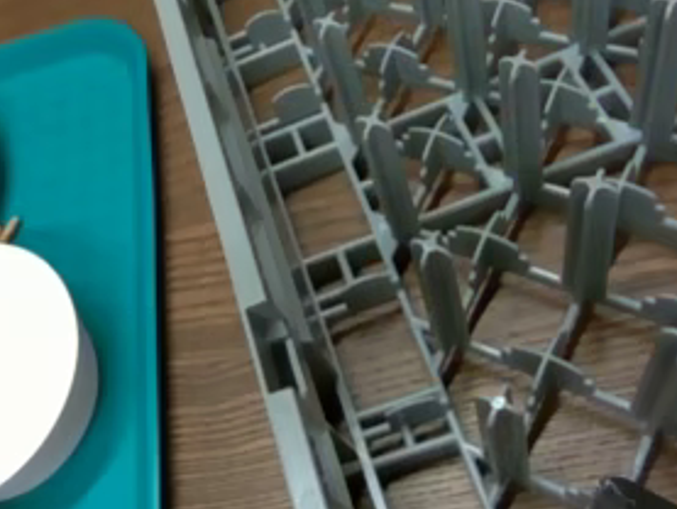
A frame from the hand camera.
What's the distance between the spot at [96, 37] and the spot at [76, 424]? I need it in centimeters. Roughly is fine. 24
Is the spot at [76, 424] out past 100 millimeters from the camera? Yes
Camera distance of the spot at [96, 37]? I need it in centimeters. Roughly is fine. 45
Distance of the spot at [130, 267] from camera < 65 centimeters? Yes
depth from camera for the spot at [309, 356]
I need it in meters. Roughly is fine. 0.29
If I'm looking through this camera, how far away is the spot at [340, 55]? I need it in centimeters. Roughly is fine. 31
